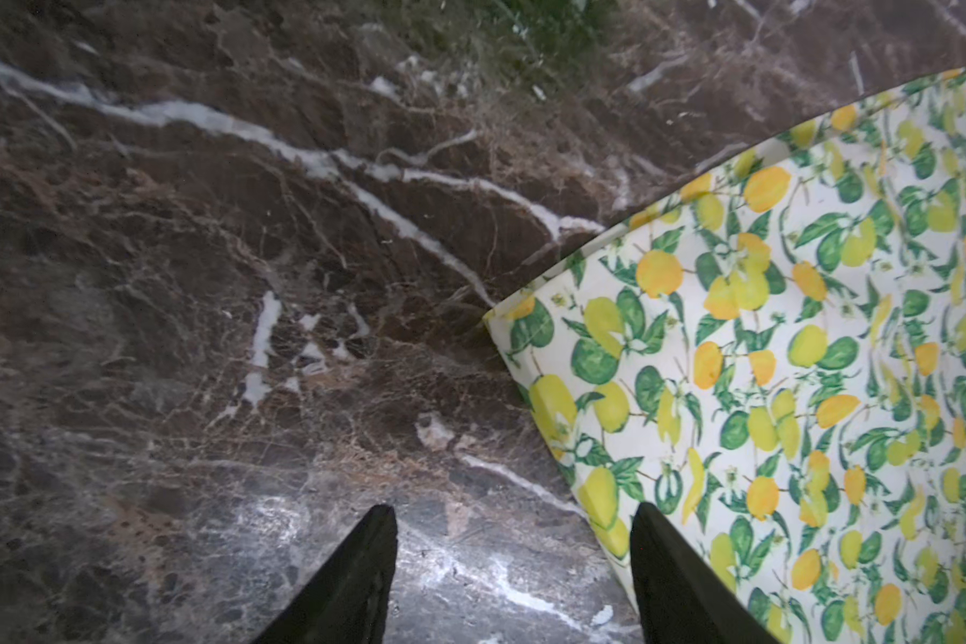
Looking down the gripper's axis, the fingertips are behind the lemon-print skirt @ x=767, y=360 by 10.5 cm.
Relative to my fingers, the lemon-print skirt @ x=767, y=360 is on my right.
